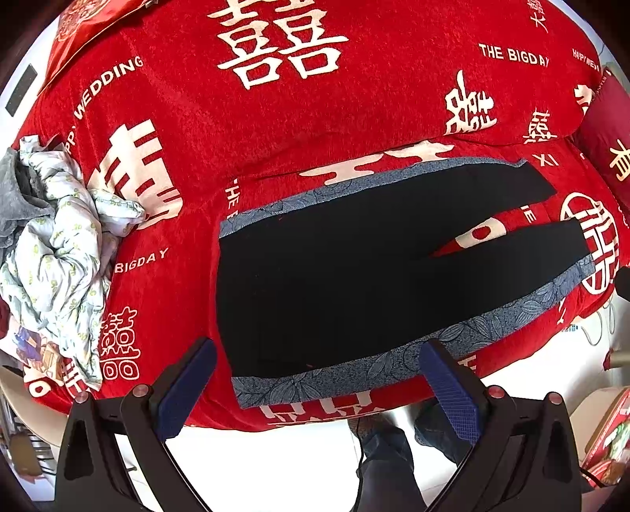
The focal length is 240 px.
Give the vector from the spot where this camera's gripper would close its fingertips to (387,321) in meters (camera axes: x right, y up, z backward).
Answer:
(0.104, -0.043, -0.211)

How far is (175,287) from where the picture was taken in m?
0.460

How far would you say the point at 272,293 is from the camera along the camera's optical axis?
387 millimetres

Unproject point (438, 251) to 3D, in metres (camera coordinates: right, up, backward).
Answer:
(0.203, 0.029, -0.370)

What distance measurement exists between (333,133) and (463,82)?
1.150ft

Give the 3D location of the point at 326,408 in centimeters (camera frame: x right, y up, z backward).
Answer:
(1.5, -22.9, -35.2)

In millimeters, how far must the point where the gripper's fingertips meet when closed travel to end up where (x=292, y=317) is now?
243

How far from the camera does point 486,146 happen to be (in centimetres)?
47.4

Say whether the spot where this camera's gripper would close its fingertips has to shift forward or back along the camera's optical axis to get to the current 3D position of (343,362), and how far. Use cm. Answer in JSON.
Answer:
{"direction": "forward", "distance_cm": 20.1}

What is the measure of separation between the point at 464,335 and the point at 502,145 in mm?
563

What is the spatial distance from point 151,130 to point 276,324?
1.668ft

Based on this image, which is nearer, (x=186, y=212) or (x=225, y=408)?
(x=225, y=408)

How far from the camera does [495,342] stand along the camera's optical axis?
30.6 cm

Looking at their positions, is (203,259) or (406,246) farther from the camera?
(203,259)

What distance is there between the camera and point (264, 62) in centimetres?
33.8

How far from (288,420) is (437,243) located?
0.400m

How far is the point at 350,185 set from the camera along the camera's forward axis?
45.4 cm

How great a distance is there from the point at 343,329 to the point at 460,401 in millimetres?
282

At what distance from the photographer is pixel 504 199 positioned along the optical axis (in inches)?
15.15

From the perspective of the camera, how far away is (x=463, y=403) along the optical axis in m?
0.067

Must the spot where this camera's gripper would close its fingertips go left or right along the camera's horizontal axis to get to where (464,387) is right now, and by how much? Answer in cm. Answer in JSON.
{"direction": "right", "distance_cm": 5.5}

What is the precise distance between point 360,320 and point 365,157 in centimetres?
35.6

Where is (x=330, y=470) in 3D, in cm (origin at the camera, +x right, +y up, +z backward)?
(4.9, -75.6, -68.0)

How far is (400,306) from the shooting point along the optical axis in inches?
13.61

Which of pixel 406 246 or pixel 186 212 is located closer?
pixel 406 246
